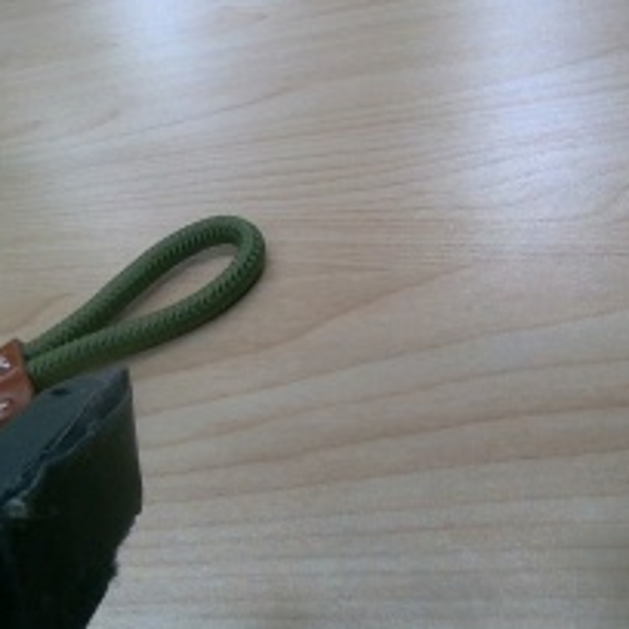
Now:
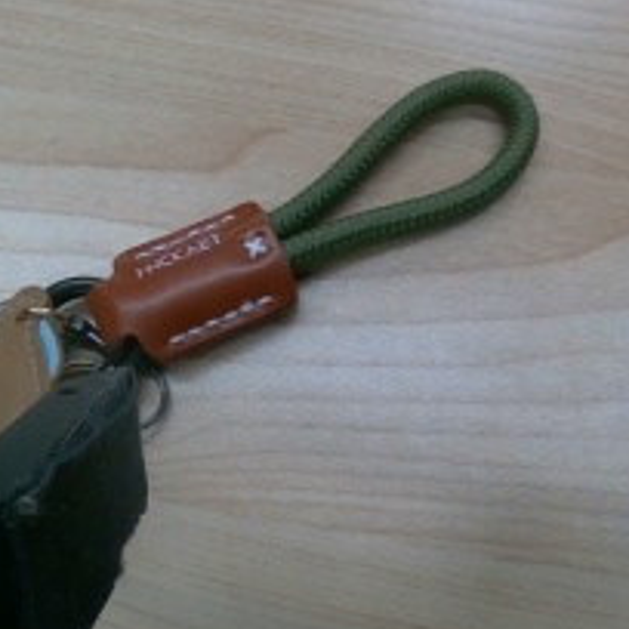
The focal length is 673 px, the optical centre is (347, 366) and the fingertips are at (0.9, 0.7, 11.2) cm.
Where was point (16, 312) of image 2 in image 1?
out of view
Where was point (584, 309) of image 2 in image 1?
[305, 376]
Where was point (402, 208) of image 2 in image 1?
[136, 322]
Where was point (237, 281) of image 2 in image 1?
out of view
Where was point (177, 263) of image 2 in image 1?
out of view
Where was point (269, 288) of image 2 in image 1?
[8, 395]
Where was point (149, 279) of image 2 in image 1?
out of view
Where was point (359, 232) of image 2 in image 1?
[94, 344]
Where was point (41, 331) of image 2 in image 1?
out of view
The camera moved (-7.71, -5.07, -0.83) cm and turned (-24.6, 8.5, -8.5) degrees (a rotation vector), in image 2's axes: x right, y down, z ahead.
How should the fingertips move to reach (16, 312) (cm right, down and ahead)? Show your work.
Match in image 1: out of view, so can't triangulate
Depth by eye ≈ 12.7 cm
Right of the camera = (x − centre x) × depth ÷ focal length = (16 − 347) × 12.7 ÷ 673 = -6.2 cm
Down from the camera = (y − centre y) × depth ÷ focal length = (312 − 366) × 12.7 ÷ 673 = -1.0 cm
Offset = (right, down, depth) − fingertips = (-6.2, -1.0, 12.7) − (0.9, 0.7, 11.2) = (-7.1, -1.7, 1.5) cm
Between the fingers? no
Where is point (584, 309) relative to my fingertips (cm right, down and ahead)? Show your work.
Match in image 1: (305, 376)
Lens distortion: small
With the camera's turn undone = (305, 376) rotated by (24.6, -8.5, 8.5) degrees = (215, 52)
Disparity in x = 215 − 584 = -369 px
Pixels from centre = 215 − 347 = -132 px
Depth = (focal length × move right − pixels from centre × move ahead) ÷ disparity = (673 × (-7.71) − (-132) × (-0.83)) ÷ (-369) = (-5188.83 − 109.56) ÷ (-369) = -5298.39 ÷ (-369) = 14.4 cm
Right of the camera = (x − centre x) × depth ÷ focal length = (584 − 347) × 14.4 ÷ 673 = 5.1 cm
Down from the camera = (y − centre y) × depth ÷ focal length = (309 − 366) × 14.4 ÷ 673 = -1.2 cm
Offset = (right, down, depth) − fingertips = (5.1, -1.2, 14.4) − (0.9, 0.7, 11.2) = (4.2, -1.9, 3.2) cm
Between the fingers? no
